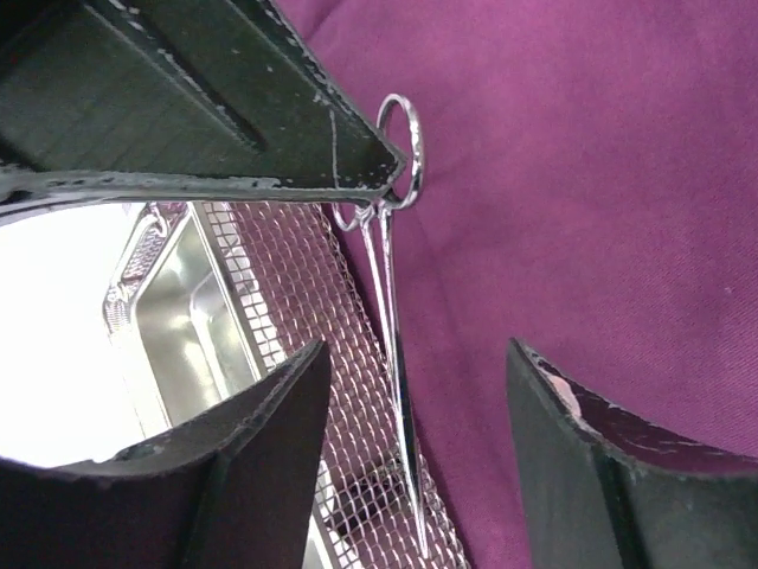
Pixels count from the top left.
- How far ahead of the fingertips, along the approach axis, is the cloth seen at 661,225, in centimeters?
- Along where the gripper points, the separation between its tips and the cloth seen at 661,225 is 1.8 centimeters.
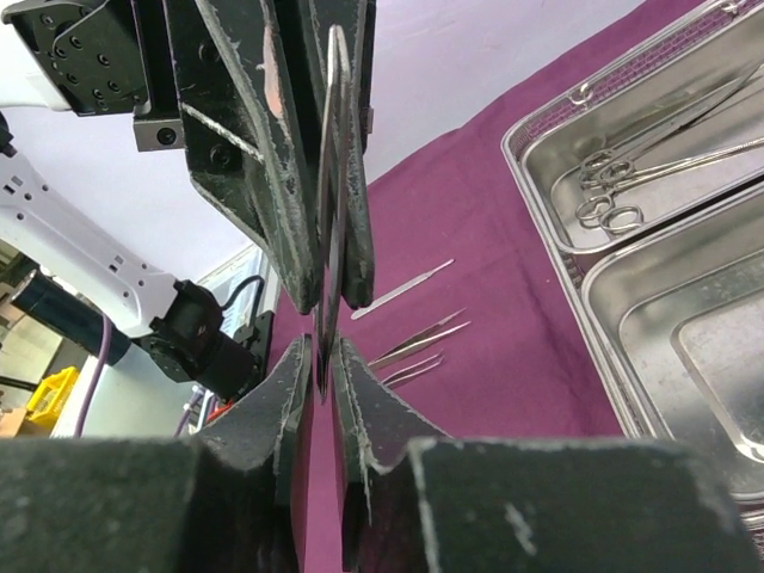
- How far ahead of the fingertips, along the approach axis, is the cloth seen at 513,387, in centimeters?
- Along where the gripper points, the separation between its tips and the cloth seen at 513,387 is 9.6 centimeters.
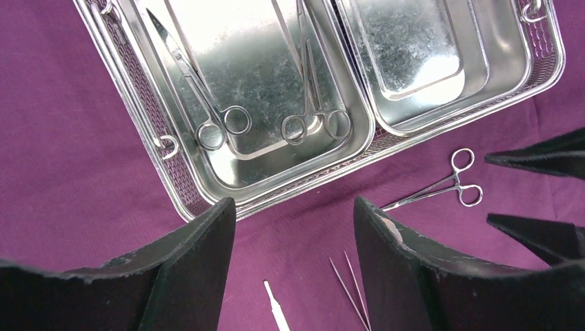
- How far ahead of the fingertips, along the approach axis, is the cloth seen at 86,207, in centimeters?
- Along where the gripper points, the separation between its tips and the cloth seen at 86,207 is 6.8 centimeters.
